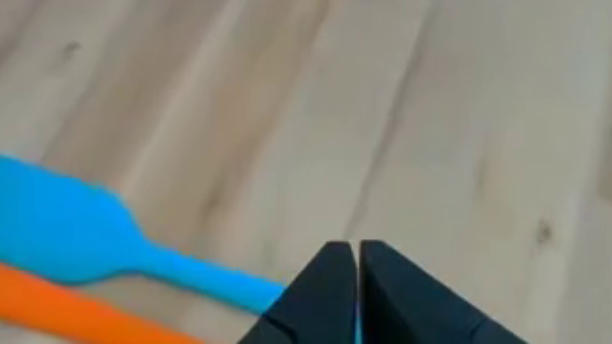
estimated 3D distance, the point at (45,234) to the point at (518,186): 7.5 inches
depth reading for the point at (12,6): 10.6 inches
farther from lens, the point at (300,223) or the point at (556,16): the point at (556,16)
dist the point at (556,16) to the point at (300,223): 6.6 inches
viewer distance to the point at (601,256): 10.2 inches
